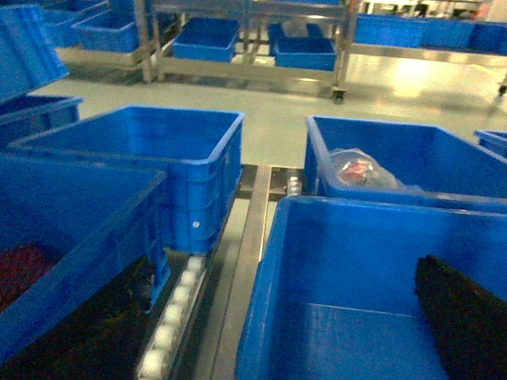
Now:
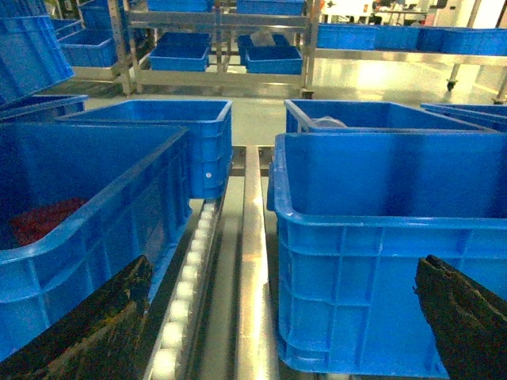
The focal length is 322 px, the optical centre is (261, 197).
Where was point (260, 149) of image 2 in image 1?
[274, 170]
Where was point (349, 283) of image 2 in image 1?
out of view
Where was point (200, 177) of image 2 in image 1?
[186, 226]
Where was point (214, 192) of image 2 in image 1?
[202, 245]
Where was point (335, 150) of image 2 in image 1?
[359, 225]
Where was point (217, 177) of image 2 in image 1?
[207, 227]
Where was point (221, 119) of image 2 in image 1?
[215, 156]
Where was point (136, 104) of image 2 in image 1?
[135, 111]
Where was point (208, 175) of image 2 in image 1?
[196, 224]
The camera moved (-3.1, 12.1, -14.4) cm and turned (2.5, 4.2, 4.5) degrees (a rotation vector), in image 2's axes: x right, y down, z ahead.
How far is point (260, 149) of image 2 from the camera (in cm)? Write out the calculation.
Match in image 1: (274, 170)
Lens distortion: small
Corrected for the turn = (274, 170) rotated by (-2.5, -4.2, -4.5) degrees = (249, 184)
Parallax in y = 184 - 149 = 35 px
Pixels from centre = 184 - 197 = -13 px
Depth = (focal length × move down - pixels from centre × move ahead) / parallax = (322 × 12.1 - (-13) × (-14.4)) / 35 = (3896.2 - 187.2) / 35 = 3709 / 35 = 106.0 cm
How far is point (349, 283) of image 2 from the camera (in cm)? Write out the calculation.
Match in image 1: out of view, so can't triangulate
Estimated depth ≈ 26.0 cm
